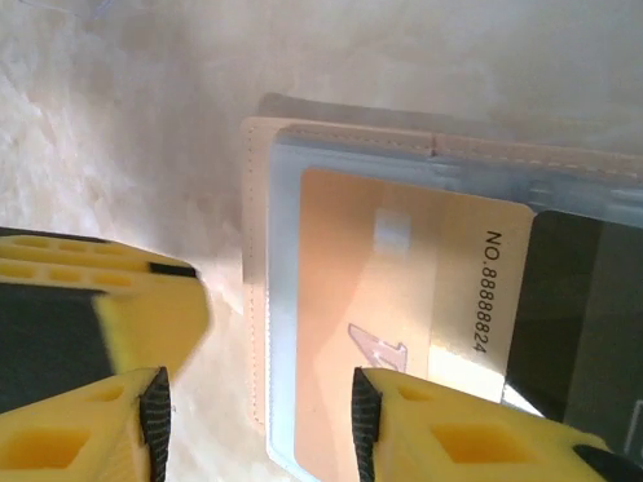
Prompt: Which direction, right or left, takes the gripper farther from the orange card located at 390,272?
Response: Left

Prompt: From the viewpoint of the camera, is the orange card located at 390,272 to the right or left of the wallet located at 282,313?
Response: Right

